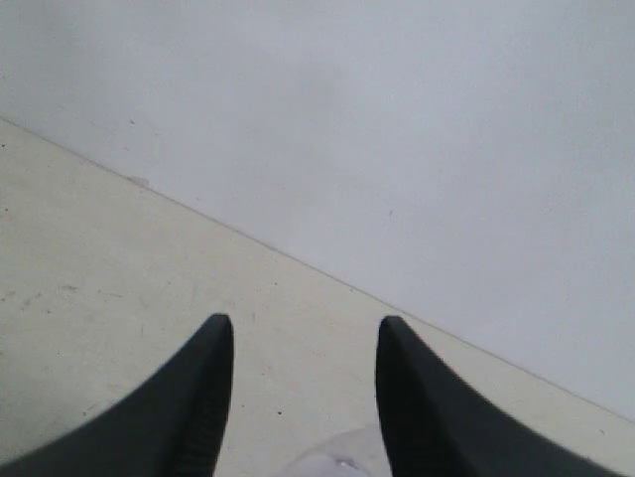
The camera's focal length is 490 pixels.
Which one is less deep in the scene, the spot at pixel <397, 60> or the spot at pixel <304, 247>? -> spot at pixel <397, 60>
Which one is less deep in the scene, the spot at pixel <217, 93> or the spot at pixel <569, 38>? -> spot at pixel <569, 38>
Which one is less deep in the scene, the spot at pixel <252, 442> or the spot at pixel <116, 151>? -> spot at pixel <252, 442>
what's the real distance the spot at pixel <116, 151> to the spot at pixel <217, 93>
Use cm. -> 12.5
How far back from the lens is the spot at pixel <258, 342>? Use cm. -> 37.7
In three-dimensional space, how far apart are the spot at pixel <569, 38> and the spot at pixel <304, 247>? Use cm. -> 25.2
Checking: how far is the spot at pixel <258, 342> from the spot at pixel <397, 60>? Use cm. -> 22.7
